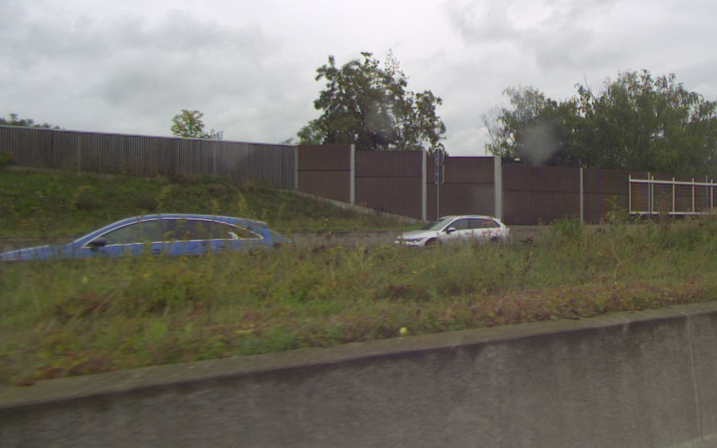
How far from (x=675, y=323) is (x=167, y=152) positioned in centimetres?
2949

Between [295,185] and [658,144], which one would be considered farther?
[658,144]

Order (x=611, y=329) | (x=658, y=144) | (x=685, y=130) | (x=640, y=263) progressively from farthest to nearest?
(x=685, y=130)
(x=658, y=144)
(x=640, y=263)
(x=611, y=329)

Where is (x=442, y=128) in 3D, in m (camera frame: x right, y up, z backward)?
(5.74, 6.26, -38.38)

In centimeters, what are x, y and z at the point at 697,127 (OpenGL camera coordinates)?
(3088, 839, -4863)

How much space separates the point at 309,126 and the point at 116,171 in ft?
64.0

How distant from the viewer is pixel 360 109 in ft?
120

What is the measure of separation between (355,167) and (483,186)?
709 cm

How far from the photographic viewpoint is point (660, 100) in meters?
57.3

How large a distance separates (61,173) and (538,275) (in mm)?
26453

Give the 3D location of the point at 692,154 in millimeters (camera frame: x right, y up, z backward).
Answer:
(30635, 6074, -49107)

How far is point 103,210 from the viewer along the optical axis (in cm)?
2486

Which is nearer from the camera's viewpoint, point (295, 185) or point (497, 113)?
point (295, 185)

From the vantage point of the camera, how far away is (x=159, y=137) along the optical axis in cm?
2964

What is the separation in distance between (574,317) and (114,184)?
27.4m

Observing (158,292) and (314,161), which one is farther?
(314,161)

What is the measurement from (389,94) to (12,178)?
21.9 metres

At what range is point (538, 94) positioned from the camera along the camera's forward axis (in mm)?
60900

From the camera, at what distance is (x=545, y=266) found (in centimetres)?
565

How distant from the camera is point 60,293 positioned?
4.07 m

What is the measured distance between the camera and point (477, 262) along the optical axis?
16.3 feet

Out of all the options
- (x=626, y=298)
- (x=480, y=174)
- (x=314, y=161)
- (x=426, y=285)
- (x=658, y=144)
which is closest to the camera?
(x=626, y=298)

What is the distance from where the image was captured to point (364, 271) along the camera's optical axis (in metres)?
4.92
